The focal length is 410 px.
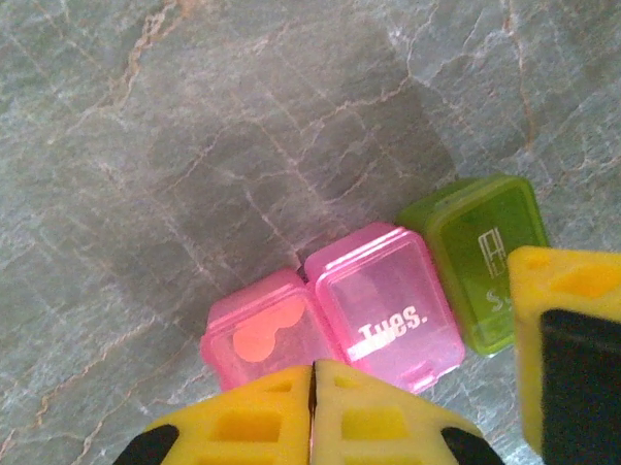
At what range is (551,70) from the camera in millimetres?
118

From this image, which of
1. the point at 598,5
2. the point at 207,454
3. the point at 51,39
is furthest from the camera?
the point at 598,5

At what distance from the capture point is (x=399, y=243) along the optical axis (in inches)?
3.72

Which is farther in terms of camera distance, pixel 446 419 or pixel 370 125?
pixel 370 125

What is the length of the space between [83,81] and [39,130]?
0.01 metres

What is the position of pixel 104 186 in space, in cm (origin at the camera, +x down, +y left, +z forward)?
(-1.2, 5.1, 10.0)

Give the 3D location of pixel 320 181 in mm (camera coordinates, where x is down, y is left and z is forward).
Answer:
(-14, -3, 110)

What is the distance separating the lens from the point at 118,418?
110 millimetres

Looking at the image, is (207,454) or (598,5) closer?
(207,454)

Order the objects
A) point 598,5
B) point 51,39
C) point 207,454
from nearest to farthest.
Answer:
point 207,454 < point 51,39 < point 598,5

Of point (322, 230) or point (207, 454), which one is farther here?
point (322, 230)

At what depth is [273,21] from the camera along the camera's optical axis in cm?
10.1

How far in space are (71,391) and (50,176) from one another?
5.7cm

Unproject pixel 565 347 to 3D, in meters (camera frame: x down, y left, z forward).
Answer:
(0.017, -0.038, 0.060)

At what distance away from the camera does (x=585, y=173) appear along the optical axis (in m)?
0.13

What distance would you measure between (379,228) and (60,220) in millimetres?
80

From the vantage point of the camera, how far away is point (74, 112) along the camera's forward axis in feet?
0.31

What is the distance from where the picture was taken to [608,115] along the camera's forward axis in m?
0.12

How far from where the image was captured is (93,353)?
4.17 inches

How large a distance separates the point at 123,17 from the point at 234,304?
0.07 meters

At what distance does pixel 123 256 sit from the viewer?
10.3 cm

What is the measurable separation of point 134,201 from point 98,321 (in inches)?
1.30

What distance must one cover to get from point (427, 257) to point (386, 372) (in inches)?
1.19
